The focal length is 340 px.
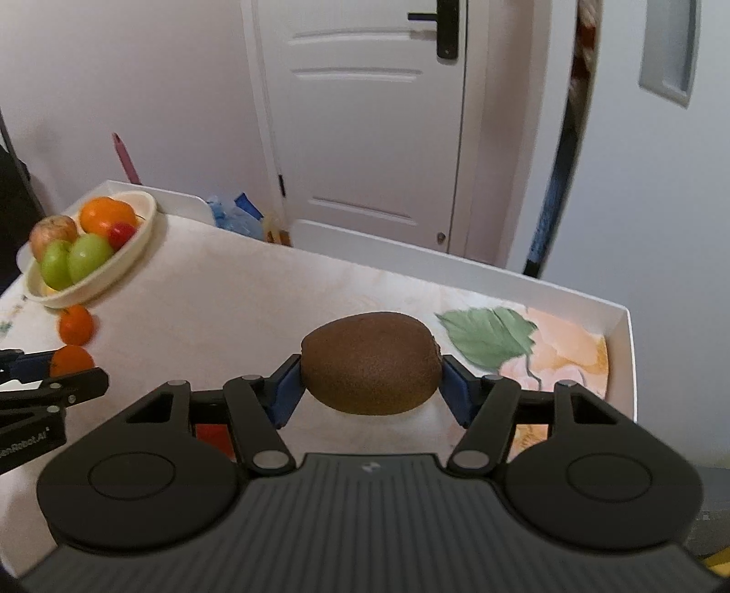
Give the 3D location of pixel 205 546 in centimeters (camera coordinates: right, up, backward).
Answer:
(-2.4, -3.8, -3.3)

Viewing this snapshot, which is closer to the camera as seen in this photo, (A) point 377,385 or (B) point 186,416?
(B) point 186,416

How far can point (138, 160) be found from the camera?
0.824 m

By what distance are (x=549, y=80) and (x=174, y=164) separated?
113.8 centimetres

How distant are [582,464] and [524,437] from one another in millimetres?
141

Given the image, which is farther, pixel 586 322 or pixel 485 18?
pixel 485 18

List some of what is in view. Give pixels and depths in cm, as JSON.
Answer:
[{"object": "brown kiwi", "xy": [371, 363], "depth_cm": 11.6}, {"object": "blue packet", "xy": [237, 215], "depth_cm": 100.6}]

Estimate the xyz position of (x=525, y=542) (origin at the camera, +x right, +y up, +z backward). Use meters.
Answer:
(0.023, -0.038, -0.035)

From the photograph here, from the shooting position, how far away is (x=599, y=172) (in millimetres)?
206

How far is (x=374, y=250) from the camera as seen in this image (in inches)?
10.09

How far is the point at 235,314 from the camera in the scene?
0.812 ft

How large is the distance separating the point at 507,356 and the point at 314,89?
118.2 cm

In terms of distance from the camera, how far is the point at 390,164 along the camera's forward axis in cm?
117.1

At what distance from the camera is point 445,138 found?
1016mm

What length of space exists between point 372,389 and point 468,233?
3.900ft

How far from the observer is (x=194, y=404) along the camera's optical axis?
8.1cm

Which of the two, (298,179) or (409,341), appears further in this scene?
(298,179)

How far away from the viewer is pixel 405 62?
0.890 m
